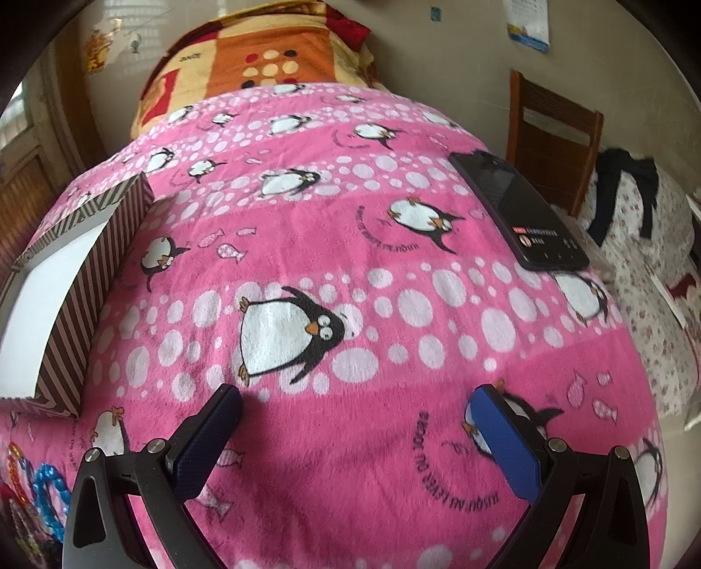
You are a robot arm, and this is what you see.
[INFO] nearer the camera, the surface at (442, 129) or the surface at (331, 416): The surface at (331, 416)
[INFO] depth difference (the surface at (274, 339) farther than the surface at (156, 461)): 68 millimetres
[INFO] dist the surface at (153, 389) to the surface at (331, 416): 92 millimetres
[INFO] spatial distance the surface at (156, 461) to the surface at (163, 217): 220 millimetres
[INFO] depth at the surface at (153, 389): 105 millimetres
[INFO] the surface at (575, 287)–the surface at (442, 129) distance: 240 millimetres
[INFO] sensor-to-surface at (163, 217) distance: 191 millimetres
